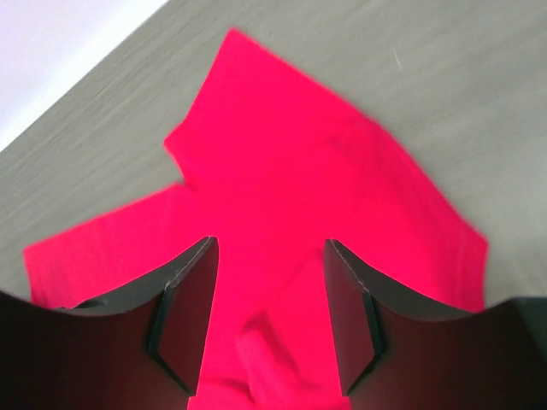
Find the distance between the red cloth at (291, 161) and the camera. 32.5 cm
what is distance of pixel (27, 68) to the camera 43.8 cm
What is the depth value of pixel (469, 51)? 25.6 cm
